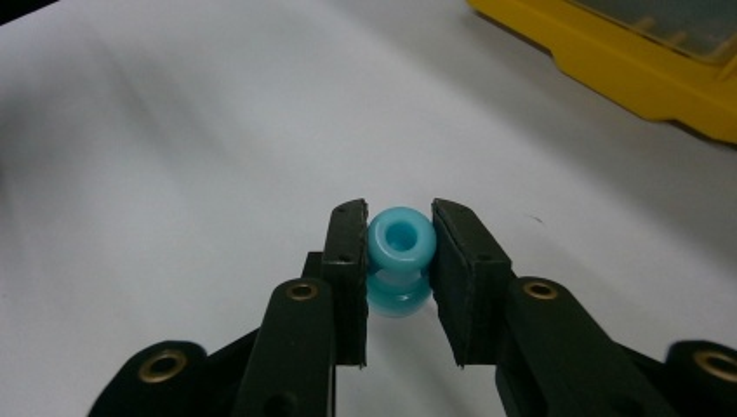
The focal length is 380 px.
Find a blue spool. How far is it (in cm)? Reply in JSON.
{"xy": [400, 230], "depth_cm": 9.4}
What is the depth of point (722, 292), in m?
0.130
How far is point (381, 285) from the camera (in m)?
0.094
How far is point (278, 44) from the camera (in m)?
0.234
